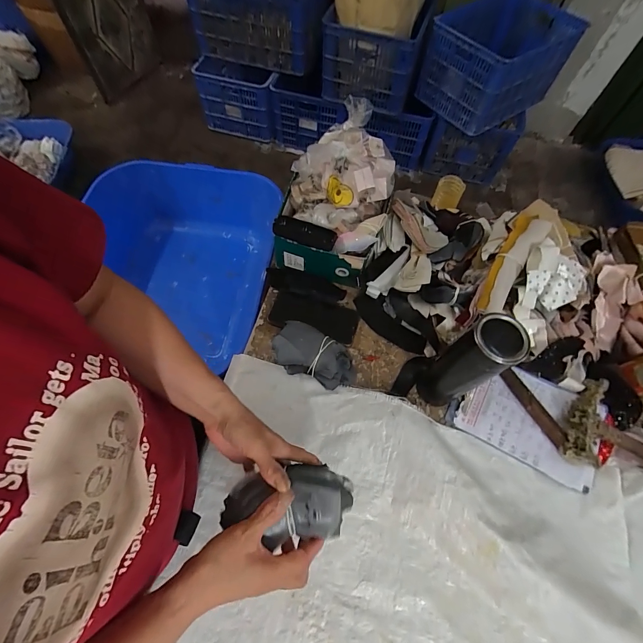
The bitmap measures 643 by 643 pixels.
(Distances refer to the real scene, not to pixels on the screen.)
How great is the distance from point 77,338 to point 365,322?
0.486m

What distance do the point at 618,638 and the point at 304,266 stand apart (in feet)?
2.226

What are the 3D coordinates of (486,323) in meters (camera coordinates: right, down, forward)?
(0.197, 0.002, 0.390)

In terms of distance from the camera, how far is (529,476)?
0.514 m

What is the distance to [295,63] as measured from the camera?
1.485 m

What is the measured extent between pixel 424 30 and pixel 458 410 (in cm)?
230.9

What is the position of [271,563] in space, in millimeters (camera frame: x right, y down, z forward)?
(-45, 220, 300)

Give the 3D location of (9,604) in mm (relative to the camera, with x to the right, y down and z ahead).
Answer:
(-148, 134, 156)

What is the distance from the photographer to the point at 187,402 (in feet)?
1.162

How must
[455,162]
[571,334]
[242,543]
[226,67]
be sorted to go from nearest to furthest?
[242,543] → [571,334] → [226,67] → [455,162]

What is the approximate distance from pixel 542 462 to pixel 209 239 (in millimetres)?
973

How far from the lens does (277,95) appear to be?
5.230 feet

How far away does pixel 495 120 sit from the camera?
1.614 meters

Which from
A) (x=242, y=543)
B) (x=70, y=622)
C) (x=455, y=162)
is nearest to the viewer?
(x=70, y=622)

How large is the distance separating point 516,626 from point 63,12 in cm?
265.7

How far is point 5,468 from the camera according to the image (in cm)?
16.2

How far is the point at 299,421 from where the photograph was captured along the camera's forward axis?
0.539 m

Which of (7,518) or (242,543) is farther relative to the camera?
(242,543)

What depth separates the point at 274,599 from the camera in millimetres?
434

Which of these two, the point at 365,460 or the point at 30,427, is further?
the point at 365,460

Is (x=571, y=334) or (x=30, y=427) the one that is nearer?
(x=30, y=427)

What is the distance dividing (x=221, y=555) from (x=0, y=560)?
6.73 inches

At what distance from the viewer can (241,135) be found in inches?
72.36
